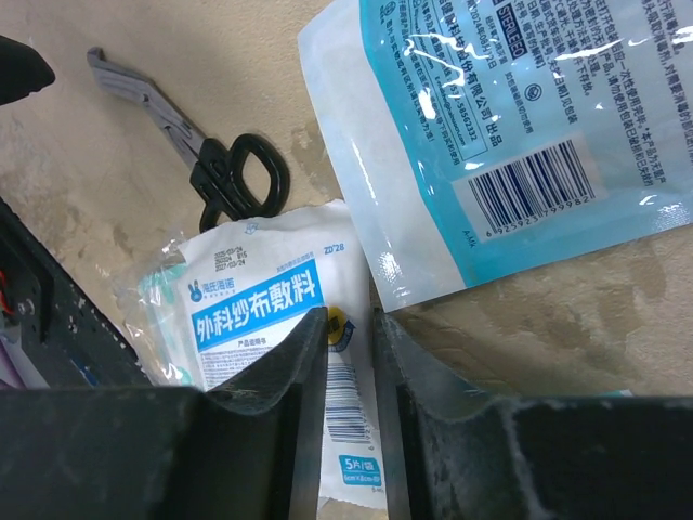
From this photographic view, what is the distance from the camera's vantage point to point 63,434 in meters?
0.032

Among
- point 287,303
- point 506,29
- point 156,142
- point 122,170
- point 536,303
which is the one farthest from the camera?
point 122,170

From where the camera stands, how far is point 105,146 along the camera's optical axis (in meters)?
0.236

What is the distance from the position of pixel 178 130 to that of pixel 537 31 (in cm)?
15.6

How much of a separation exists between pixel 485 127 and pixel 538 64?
1.7 cm

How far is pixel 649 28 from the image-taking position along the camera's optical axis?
8.3 centimetres

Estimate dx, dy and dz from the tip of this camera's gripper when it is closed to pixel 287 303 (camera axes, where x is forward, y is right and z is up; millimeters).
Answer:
(5, -23, 5)

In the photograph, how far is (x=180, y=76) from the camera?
187 mm

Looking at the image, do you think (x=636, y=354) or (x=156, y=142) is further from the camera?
(x=156, y=142)

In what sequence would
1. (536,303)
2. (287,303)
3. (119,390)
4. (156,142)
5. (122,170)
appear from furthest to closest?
(122,170)
(156,142)
(287,303)
(536,303)
(119,390)

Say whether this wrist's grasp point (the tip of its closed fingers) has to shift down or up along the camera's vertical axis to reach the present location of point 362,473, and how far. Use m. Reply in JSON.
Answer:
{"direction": "down", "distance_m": 0.055}

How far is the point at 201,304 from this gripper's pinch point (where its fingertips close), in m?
0.071

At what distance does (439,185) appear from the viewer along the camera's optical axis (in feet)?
0.378

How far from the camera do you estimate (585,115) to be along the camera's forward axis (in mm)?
92

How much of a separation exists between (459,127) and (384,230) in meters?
0.039

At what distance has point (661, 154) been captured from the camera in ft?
0.292

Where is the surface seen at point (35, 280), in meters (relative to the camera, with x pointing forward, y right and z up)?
(0.318, -0.242, -0.010)

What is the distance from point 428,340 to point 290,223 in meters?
0.064

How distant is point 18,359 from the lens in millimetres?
404

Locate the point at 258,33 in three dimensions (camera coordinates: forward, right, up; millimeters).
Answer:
(157, -36, 87)

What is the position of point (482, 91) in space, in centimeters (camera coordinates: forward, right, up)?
(10.1, 3.0, 4.2)

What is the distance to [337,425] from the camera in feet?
0.490

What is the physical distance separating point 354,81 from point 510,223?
60 mm

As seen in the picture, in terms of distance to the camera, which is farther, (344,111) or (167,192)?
(167,192)

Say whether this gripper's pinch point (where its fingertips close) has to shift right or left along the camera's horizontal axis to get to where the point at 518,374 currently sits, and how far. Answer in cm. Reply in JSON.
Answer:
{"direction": "right", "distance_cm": 5.3}

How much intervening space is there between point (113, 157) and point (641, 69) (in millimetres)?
244

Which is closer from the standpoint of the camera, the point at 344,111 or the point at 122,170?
the point at 344,111
